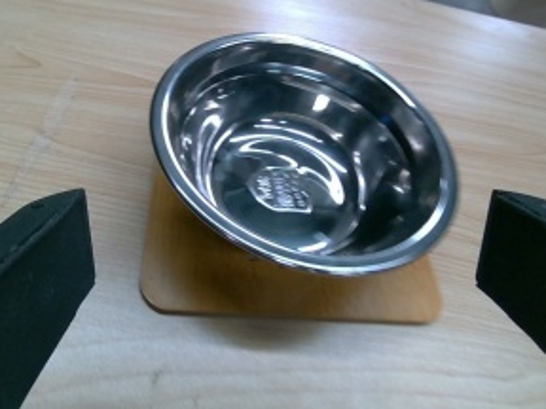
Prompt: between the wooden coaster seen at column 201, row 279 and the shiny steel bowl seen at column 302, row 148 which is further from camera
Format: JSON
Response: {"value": "shiny steel bowl"}

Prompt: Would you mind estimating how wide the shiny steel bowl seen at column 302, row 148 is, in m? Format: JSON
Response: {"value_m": 0.131}

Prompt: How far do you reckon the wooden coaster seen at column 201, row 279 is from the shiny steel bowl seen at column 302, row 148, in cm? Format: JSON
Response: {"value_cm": 9.4}

